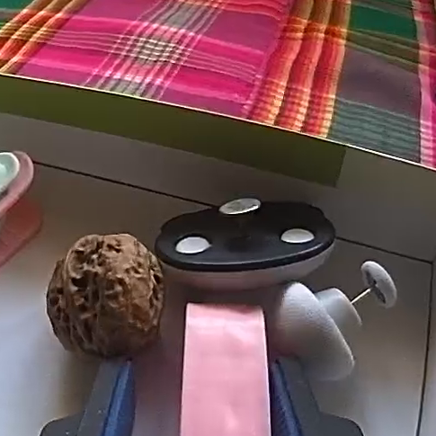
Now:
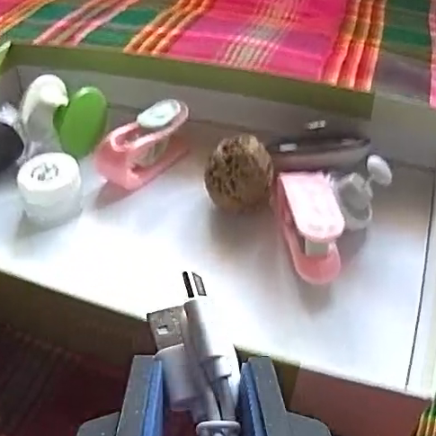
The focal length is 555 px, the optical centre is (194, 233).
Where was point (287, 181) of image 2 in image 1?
[185, 323]
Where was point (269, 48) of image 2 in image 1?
[187, 38]
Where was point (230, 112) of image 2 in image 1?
[111, 161]
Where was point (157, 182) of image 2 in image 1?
out of view
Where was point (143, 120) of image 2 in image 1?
out of view
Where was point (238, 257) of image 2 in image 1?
out of view
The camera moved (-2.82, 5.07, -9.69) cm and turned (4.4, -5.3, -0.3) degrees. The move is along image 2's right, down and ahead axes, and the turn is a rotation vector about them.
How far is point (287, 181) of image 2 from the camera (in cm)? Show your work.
Same point in image 1: (185, 323)
Lens distortion: small
With the camera's turn undone = (185, 323) rotated by (-4.4, 5.3, 0.3) degrees = (236, 368)
Parallax in y = 368 - 181 = 187 px
Pixels from centre = 368 - 233 = 135 px
Depth = (focal length * move down - pixels from centre * move ahead) / parallax = (555 * 5.07 - 135 * (-9.69)) / 187 = (2813.85 - (-1308.15)) / 187 = 4122 / 187 = 22.0 cm
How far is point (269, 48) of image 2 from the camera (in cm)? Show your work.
Same point in image 1: (187, 38)
Lens distortion: too large to triangulate
Estimated depth ≈ 33.9 cm
